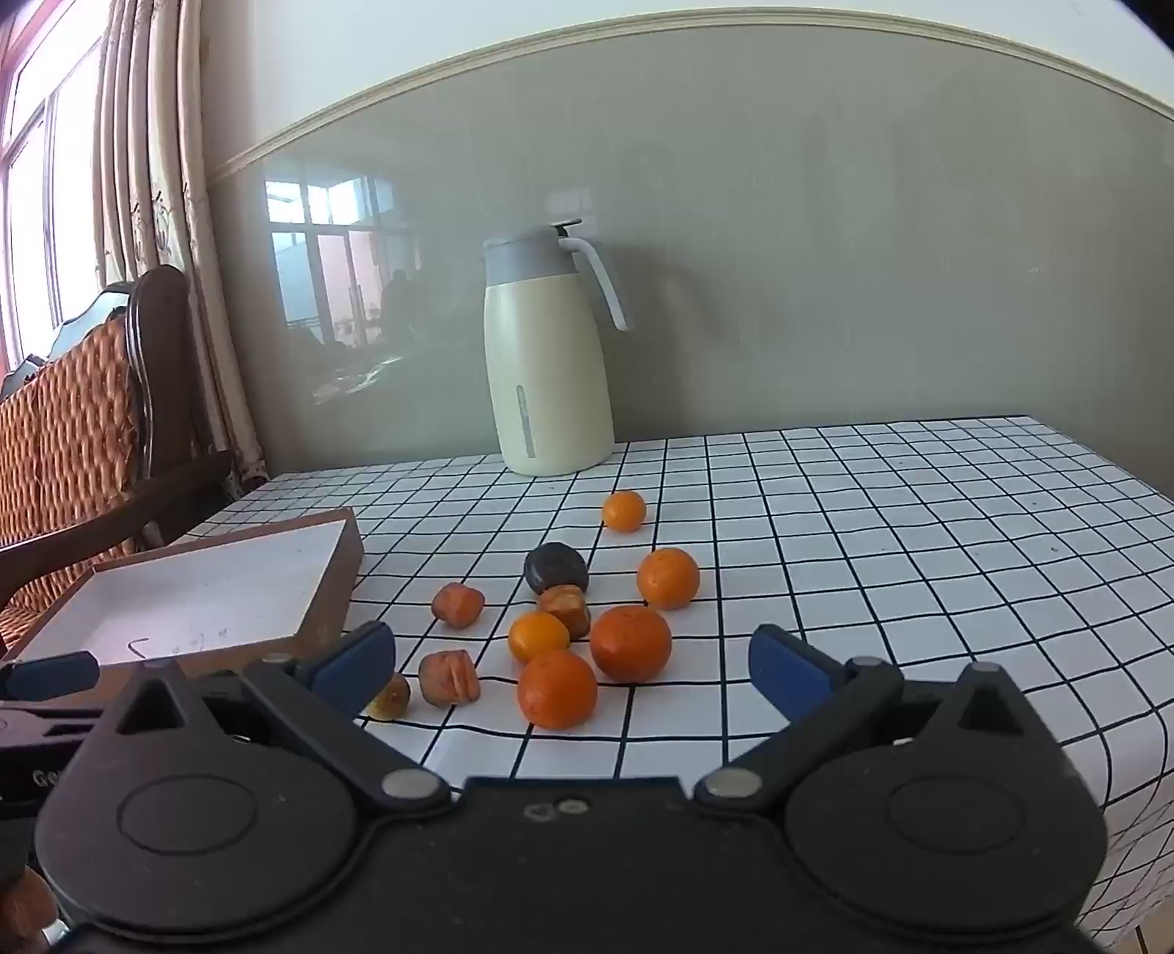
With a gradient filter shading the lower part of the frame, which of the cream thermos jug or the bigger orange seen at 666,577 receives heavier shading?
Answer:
The bigger orange
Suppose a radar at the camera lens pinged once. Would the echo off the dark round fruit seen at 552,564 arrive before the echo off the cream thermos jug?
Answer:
Yes
